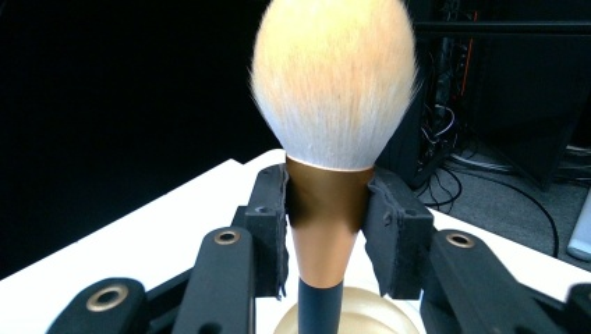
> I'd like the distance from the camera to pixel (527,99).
1136 millimeters.
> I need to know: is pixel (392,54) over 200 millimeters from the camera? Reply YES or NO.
NO.
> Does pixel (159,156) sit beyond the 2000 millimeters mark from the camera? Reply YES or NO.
NO.
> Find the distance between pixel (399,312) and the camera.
169 millimeters.
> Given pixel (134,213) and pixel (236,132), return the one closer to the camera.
Pixel (134,213).
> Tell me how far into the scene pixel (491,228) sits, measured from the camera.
1159 millimeters.
